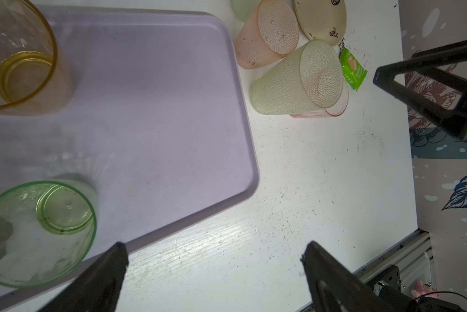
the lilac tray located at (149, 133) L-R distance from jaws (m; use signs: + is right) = -0.085
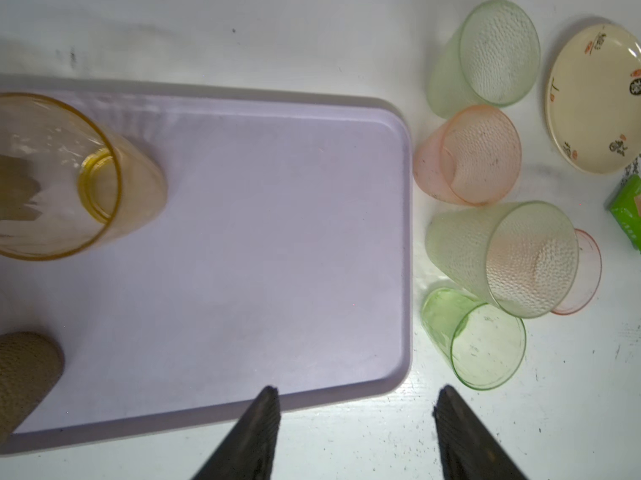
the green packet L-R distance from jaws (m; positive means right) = 0.341
